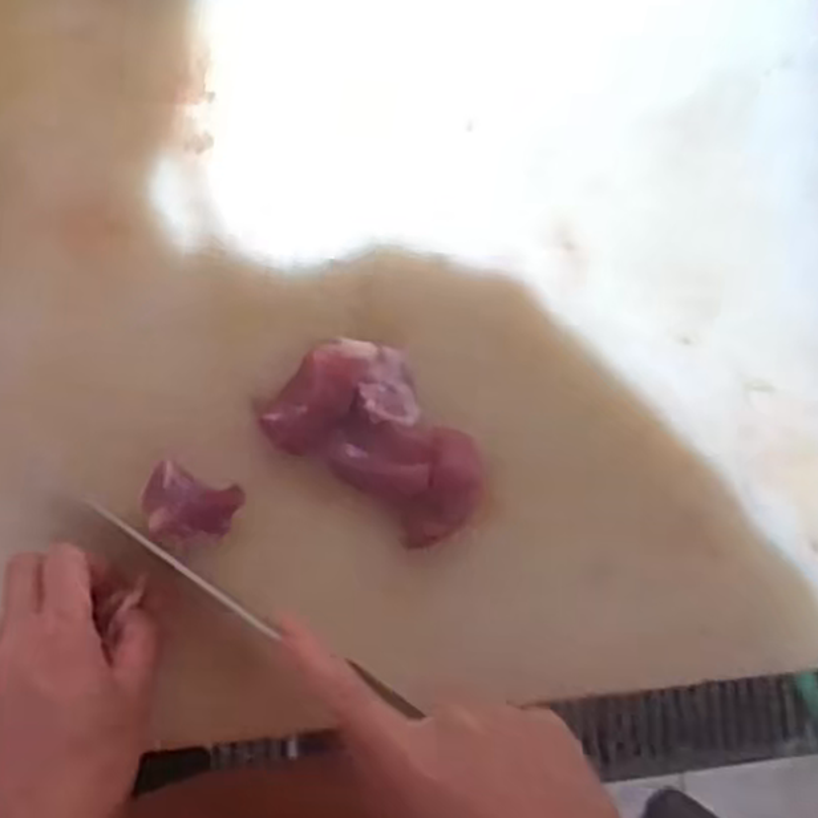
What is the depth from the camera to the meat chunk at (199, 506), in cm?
50.5
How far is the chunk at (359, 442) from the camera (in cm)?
51.4
